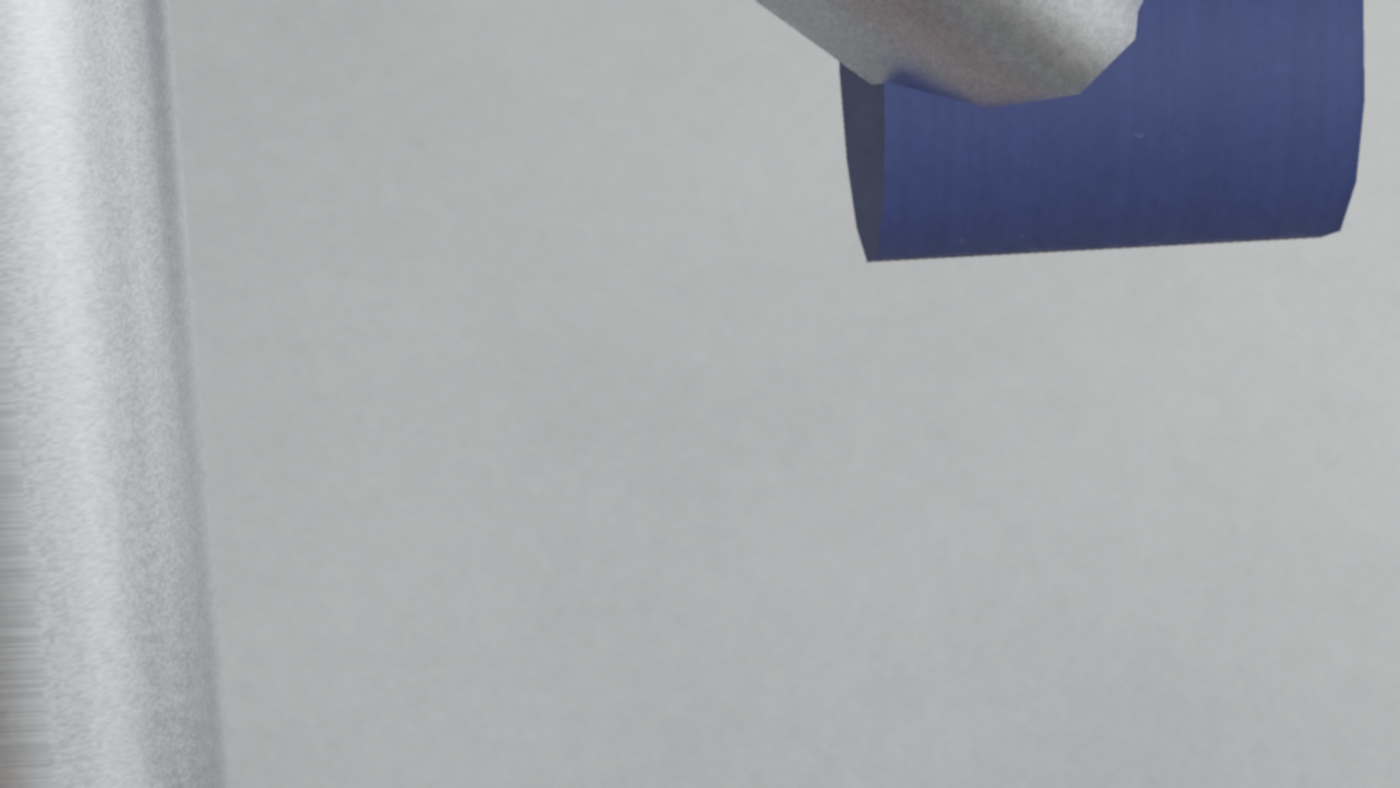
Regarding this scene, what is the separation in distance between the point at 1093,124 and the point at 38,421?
0.17 meters

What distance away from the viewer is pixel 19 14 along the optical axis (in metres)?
0.45

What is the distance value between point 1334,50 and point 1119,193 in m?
0.03

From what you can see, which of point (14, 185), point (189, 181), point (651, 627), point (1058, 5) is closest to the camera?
point (14, 185)

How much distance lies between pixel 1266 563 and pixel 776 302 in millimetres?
114

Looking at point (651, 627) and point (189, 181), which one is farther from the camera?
point (189, 181)

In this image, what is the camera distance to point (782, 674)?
0.79 metres

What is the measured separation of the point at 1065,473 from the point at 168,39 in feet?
1.26

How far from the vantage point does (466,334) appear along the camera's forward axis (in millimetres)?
849

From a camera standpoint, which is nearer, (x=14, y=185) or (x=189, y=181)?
(x=14, y=185)

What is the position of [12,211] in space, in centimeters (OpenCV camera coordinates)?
(-7.3, -1.9, 45.4)

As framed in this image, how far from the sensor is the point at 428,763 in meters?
0.78

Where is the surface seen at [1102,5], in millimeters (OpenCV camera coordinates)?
(53, -51, 561)

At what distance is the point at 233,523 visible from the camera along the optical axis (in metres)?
0.82

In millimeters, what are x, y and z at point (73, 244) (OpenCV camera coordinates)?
(-67, -16, 458)

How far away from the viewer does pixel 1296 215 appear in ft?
1.92

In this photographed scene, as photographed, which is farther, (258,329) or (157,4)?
(258,329)

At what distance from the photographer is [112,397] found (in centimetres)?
46.8

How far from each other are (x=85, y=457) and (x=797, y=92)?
1.445ft

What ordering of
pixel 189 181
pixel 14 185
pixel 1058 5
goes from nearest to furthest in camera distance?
1. pixel 14 185
2. pixel 1058 5
3. pixel 189 181

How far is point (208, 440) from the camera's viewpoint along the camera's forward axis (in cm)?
83.0

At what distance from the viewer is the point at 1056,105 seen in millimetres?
568

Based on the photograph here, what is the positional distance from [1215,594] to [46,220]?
0.39 m
